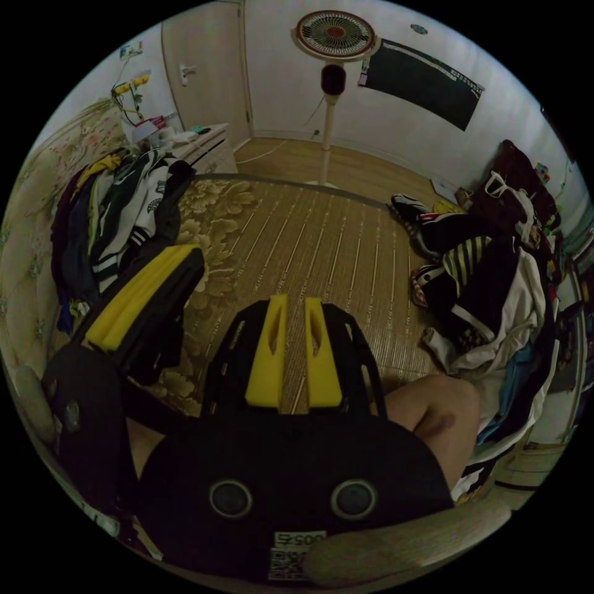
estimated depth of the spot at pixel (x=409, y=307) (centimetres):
45.9
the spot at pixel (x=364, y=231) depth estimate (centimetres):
54.6
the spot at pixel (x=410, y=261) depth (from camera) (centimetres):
51.7
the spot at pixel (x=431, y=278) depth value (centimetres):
42.9
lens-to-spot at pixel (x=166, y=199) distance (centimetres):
52.3
